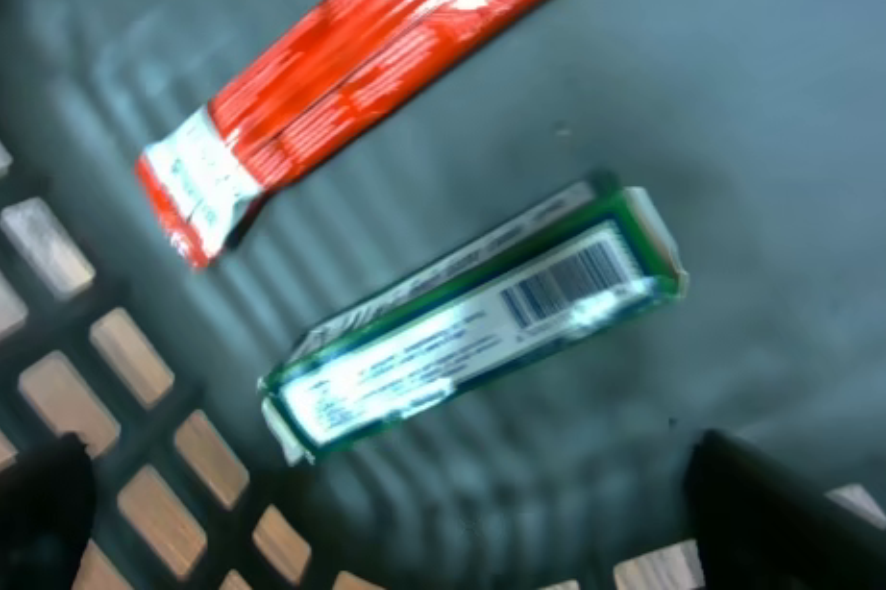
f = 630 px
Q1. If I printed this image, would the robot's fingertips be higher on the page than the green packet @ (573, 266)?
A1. No

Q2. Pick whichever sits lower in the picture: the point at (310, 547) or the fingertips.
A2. The point at (310, 547)

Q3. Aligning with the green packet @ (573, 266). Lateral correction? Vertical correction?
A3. Right by 0.036m; up by 0.014m

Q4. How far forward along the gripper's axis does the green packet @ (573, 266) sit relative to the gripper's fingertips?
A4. Around 0.038m

